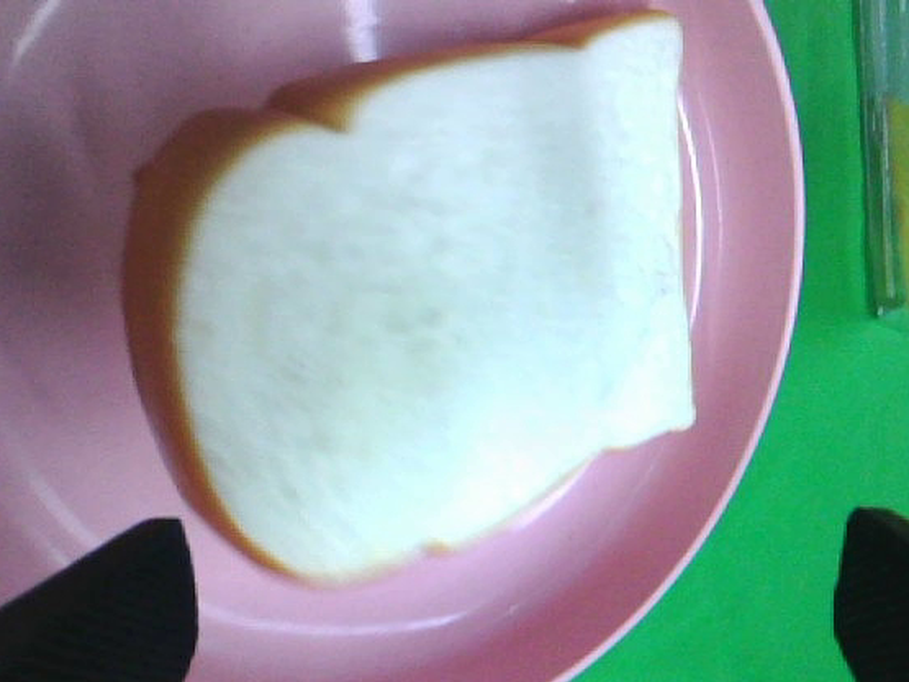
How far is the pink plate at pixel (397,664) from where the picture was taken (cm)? 20.1
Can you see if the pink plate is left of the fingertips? yes
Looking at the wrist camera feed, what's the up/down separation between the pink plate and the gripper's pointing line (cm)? down: 7.0
